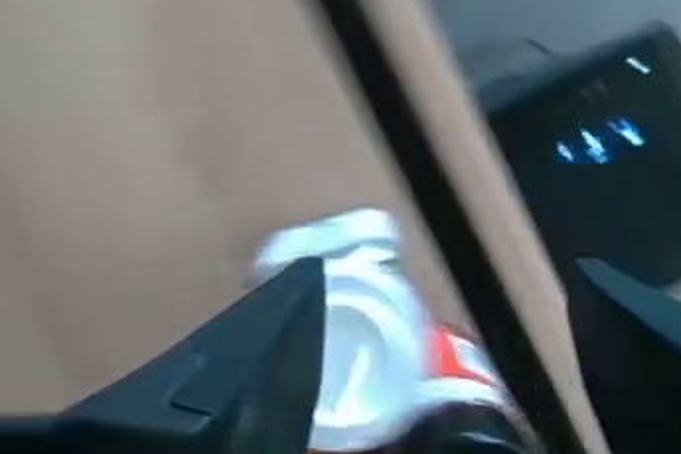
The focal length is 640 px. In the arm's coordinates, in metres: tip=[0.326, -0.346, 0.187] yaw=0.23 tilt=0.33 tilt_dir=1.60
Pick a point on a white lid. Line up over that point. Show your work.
White lid: at (376, 312)
Going straight down, the gripper lands at: (393, 209)
Gap right in the picture ≈ -0.012 m
Gap up in the picture ≈ -0.015 m
Picture right, in the arm's axes = (cos(yaw), sin(yaw)) = (cos(0.23), sin(0.23)) = (0.974, 0.228)
Picture up, in the arm's axes = (-sin(yaw), cos(yaw)) = (-0.228, 0.974)
Move = gap right × picture right + gap up × picture up = -0.012 × (0.974, 0.228) + (-0.015) × (-0.228, 0.974) = (-0.008, -0.017) m
Goal = tip + move = (0.326, -0.346) + (-0.008, -0.017) = (0.318, -0.363) m
Distance to move = √((-0.008)² + (-0.017)²) = 0.019 m
Already lined up (within 0.02 m)? 0.019 < 0.02, so yes
